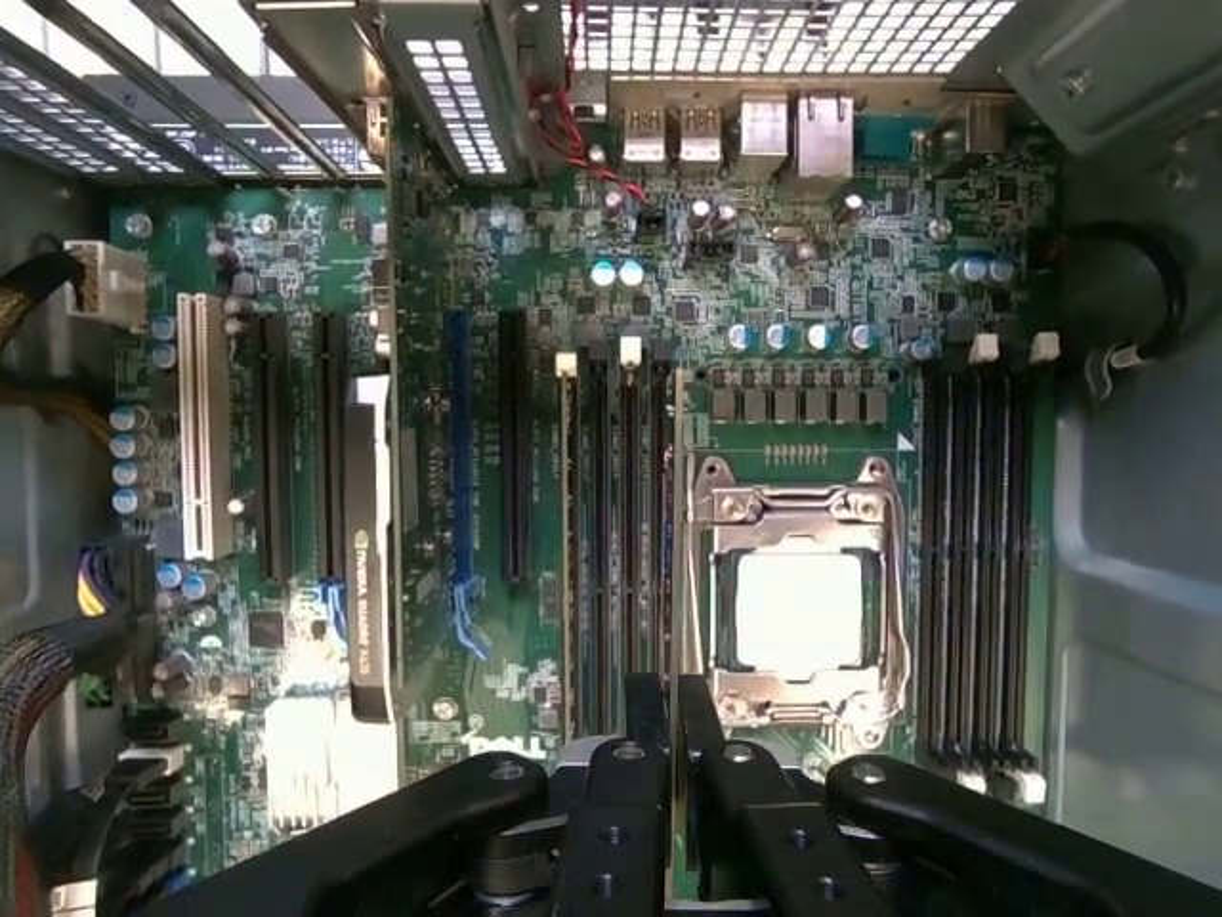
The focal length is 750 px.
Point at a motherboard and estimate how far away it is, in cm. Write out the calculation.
Position in the image: (472, 457)
Endpoints: (115, 506), (1048, 475)
Apparent size = sqrt((1048 - 115)^2 + (506 - 475)^2) = 934 px
True size ≈ 31.6 cm
Depth = focal length * true size / apparent size = 750 * 31.6 / 934 = 25.4 cm
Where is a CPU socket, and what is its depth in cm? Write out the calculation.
Position in the image: (799, 591)
Endpoints: (799, 486), (799, 725)
Apparent size = 725 - 486 = 239 px
True size ≈ 8.2 cm
Depth = focal length * true size / apparent size = 750 * 8.2 / 239 = 25.7 cm
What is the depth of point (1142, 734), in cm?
21.9
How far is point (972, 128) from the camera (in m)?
0.23
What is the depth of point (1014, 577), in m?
0.26
